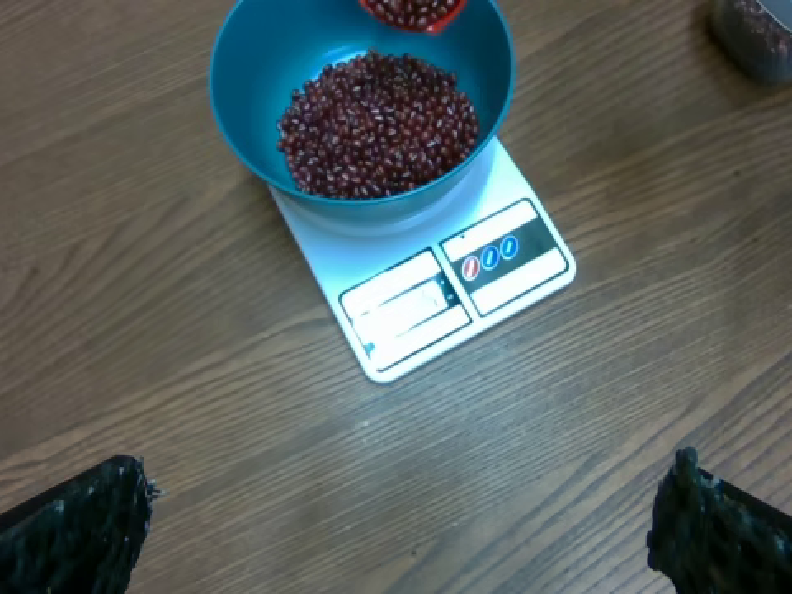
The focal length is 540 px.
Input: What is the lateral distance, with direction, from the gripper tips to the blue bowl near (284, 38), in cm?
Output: left 7.8
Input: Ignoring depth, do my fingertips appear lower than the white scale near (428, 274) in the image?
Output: yes
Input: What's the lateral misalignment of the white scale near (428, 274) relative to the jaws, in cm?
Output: right 1.2
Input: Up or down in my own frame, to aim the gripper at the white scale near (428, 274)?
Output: down
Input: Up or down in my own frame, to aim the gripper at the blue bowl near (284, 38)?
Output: up
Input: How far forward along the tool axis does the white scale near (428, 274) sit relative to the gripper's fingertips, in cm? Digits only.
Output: 24.5
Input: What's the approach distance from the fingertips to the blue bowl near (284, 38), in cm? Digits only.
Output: 30.2
